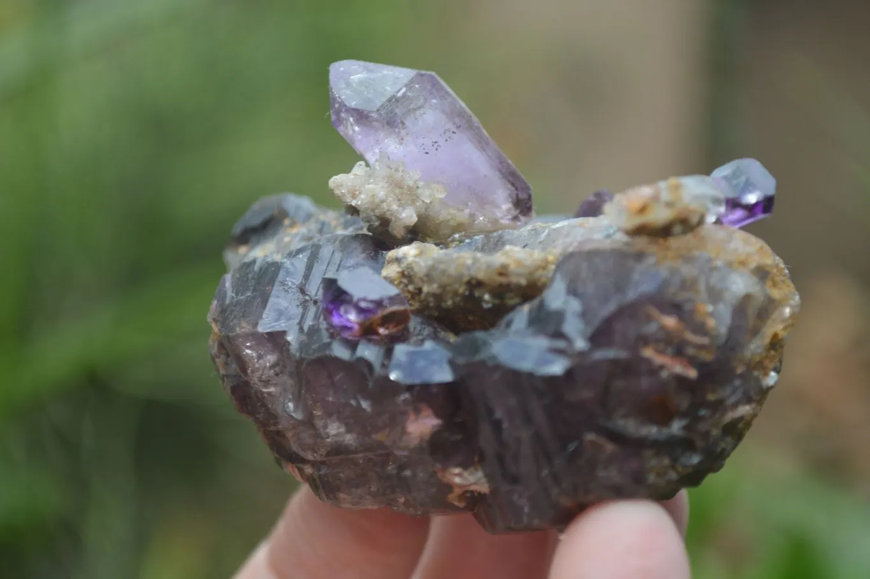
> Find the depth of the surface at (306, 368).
~15.4 cm.
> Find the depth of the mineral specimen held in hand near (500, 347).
~14.5 cm.
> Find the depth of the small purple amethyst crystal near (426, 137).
~16.8 cm.
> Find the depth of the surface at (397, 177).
~16.3 cm.
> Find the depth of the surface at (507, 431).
~14.8 cm.
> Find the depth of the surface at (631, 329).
~14.4 cm.
